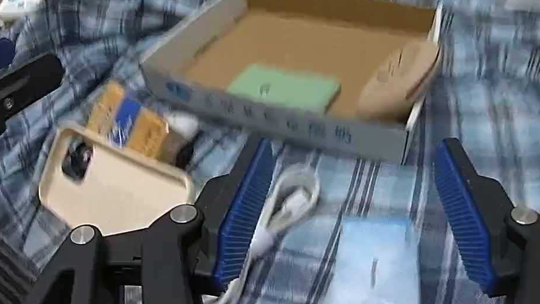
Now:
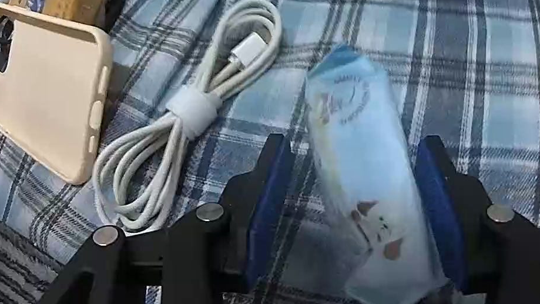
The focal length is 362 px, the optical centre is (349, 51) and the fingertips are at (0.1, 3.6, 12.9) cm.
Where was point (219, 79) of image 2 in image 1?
[275, 220]
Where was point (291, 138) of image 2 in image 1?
[325, 263]
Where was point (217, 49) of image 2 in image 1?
[274, 202]
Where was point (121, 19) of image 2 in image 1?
[191, 165]
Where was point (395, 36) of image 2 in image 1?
[398, 196]
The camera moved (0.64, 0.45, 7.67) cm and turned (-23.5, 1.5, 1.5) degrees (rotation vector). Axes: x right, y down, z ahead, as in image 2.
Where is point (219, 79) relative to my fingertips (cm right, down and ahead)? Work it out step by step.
Match in image 1: (275, 220)
Lens distortion: significant, but it mostly cancels in the depth
With the camera's turn undone = (275, 220) rotated by (23.5, -1.5, -1.5) degrees = (275, 63)
Shift in x = 275 - 219 = 56 px
Pixels from centre = 275 - 349 = -74 px
Depth = (focal length * move right - pixels from centre * move ahead) / shift = (362 * 0.64 - (-74) * 7.67) / 56 = (231.68 - (-567.58)) / 56 = 799.26 / 56 = 14.3 cm
Right of the camera: about -5.4 cm
Down from the camera: about 1.1 cm
From the fingertips = (right, down, depth) - fingertips = (-5.4, 1.1, 14.3) - (0.1, 3.6, 12.9) = (-5.5, -2.5, 1.4) cm
Would closing now pinch that exact spot? no
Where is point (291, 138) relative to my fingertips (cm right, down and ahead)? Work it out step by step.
Match in image 1: (325, 263)
Lens distortion: too large to triangulate
Depth: about 13.9 cm
Right of the camera = (x - centre x) * depth / focal length = (291 - 349) * 13.9 / 362 = -2.2 cm
Down from the camera = (y - centre y) * depth / focal length = (138 - 51) * 13.9 / 362 = 3.3 cm
From the fingertips = (right, down, depth) - fingertips = (-2.2, 3.3, 13.9) - (0.1, 3.6, 12.9) = (-2.3, -0.3, 1.0) cm
Would closing now pinch that exact spot? maybe
